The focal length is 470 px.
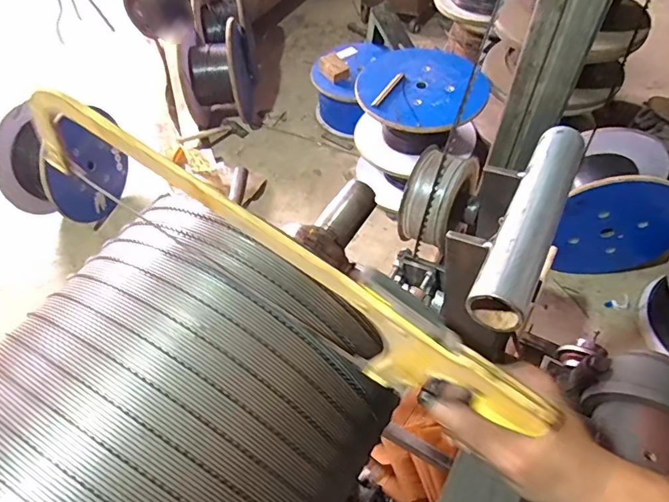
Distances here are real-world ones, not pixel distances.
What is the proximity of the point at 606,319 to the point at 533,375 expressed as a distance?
128.9 cm

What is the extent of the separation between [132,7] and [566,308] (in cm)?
210.1

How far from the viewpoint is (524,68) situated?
1.241 ft

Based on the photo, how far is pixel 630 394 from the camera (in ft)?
1.564

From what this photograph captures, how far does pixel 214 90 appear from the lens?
1.931 meters

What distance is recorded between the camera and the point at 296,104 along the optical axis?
2.176m

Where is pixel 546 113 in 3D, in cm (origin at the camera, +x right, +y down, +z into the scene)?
(17.9, -11.6, 39.5)

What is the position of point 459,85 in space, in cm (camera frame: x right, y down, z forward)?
(39.7, -52.7, 148.8)

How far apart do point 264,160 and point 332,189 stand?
314mm

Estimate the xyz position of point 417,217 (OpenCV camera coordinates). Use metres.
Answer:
(0.070, -0.029, 0.395)

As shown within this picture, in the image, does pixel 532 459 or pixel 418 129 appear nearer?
pixel 532 459

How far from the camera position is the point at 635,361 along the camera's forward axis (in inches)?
20.08

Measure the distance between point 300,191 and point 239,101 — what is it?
1.553ft

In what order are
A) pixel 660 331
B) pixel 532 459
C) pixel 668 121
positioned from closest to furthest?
1. pixel 532 459
2. pixel 660 331
3. pixel 668 121

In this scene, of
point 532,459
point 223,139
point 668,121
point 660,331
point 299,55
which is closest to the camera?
point 532,459

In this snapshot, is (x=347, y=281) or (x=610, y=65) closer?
(x=347, y=281)

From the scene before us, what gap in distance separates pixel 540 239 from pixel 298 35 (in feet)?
8.385

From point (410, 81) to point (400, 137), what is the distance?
0.571ft

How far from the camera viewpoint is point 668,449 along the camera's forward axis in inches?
19.10

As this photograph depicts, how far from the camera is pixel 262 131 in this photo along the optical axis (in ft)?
6.709

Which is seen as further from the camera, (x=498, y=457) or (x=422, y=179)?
(x=422, y=179)

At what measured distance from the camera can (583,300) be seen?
1.460 metres

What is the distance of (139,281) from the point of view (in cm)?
70.2
